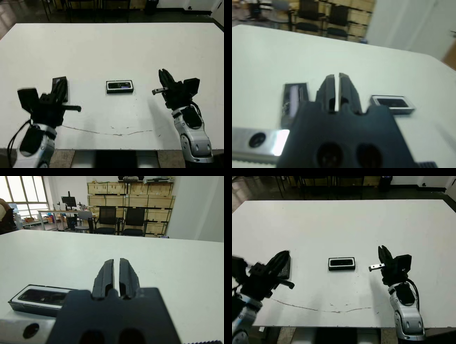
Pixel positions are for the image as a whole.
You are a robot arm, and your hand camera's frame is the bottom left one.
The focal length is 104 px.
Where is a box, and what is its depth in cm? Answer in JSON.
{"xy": [15, 302], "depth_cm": 17.0}
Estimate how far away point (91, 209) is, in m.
2.833
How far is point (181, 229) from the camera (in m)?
2.339
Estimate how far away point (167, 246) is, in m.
0.496
